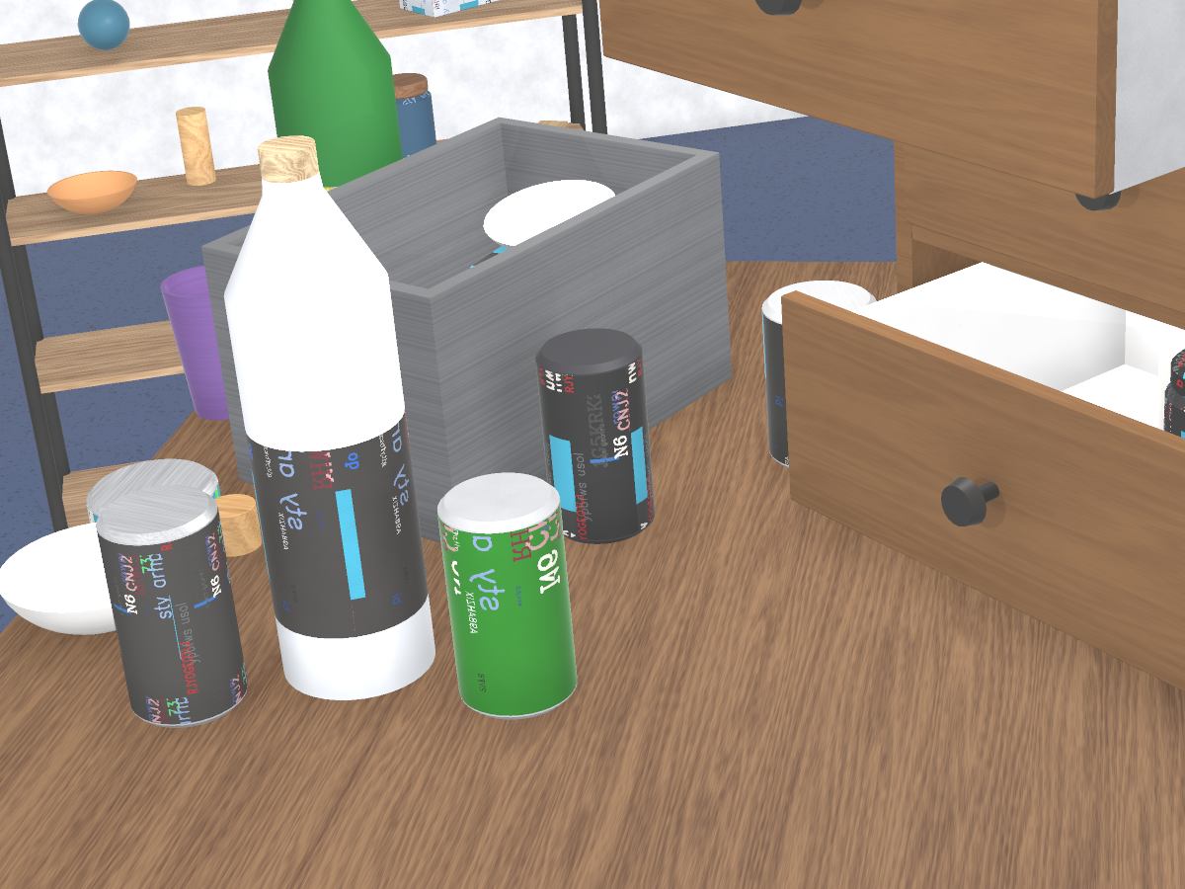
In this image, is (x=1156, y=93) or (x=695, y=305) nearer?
(x=1156, y=93)

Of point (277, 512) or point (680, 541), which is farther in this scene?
point (680, 541)

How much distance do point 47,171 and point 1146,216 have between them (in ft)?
10.944

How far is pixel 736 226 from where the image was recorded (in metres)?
3.956

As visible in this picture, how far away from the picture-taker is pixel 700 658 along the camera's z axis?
50.12 inches

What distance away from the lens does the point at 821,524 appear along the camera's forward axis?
4.622ft

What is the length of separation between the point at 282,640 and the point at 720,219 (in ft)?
1.576

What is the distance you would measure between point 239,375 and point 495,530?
16.3cm

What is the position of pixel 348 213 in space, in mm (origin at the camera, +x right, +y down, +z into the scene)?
(-168, -159, 1547)

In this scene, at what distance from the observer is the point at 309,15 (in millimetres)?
1569

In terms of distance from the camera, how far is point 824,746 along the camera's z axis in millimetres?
1182

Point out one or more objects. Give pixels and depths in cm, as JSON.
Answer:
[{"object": "can", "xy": [173, 605], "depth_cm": 121.3}, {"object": "bottle", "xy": [328, 439], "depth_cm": 119.4}]

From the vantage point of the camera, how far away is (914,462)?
1.295m

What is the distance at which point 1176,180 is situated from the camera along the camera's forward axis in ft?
3.948

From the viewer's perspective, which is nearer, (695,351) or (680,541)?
(680,541)

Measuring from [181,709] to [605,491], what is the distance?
301 mm

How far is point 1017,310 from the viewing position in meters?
1.466

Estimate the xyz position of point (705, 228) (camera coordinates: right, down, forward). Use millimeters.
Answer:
(78, -149, 1558)
